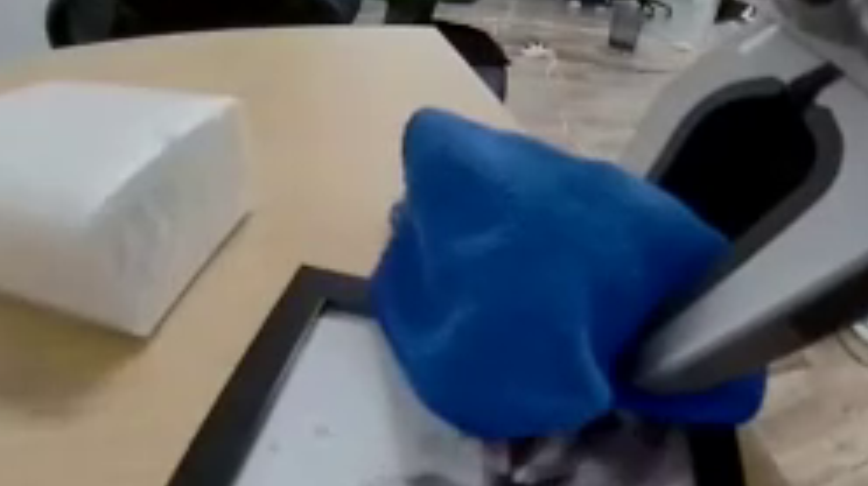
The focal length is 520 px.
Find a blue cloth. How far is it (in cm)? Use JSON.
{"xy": [530, 270], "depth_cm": 12.2}
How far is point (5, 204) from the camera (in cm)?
13.3
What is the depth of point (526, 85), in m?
2.475
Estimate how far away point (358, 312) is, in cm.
17.4
